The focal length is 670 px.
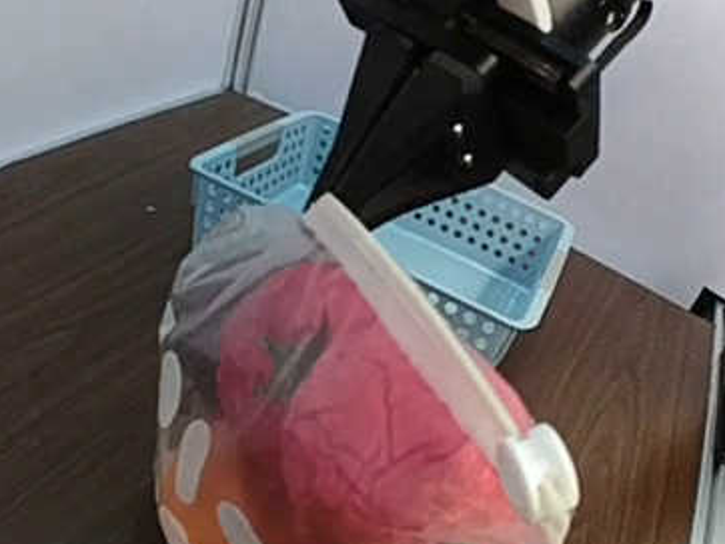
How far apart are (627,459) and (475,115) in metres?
0.38

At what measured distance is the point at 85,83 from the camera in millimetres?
696

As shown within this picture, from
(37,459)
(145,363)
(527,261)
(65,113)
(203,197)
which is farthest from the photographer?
(65,113)

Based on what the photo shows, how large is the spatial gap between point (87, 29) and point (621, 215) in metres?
0.66

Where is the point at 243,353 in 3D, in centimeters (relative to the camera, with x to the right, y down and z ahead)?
(-3.8, 2.6, 21.0)

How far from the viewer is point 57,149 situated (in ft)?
2.17

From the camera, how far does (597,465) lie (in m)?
0.47

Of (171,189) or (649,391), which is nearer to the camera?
(649,391)

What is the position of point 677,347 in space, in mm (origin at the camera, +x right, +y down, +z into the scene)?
(330, 74, 649)

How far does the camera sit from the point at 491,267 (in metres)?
0.66

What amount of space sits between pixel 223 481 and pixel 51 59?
59.6 centimetres

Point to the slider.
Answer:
[541,479]

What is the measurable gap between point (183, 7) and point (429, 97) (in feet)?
2.24

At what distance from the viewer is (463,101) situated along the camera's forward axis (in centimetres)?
21.0

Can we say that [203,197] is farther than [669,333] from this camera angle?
No

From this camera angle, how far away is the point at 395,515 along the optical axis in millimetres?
153

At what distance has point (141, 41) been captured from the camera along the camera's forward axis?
2.451 ft

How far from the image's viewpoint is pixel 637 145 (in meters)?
0.74
